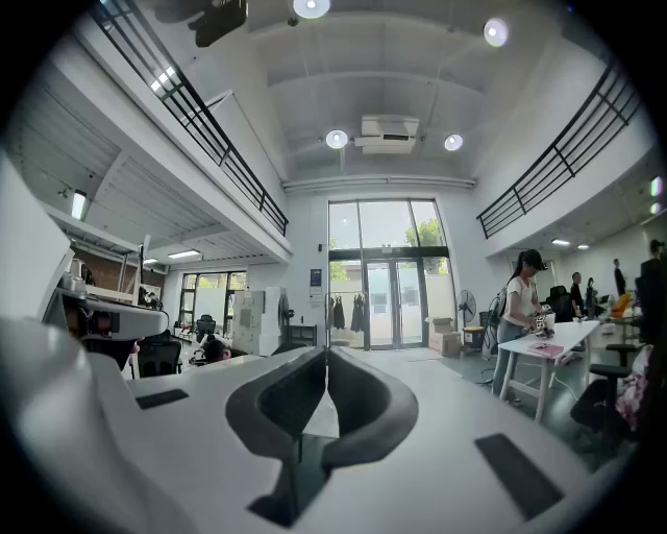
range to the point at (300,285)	3.92 m
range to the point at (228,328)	4.09 m
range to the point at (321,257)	4.04 m
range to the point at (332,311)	3.50 m
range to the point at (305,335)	3.51 m
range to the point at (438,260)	3.98 m
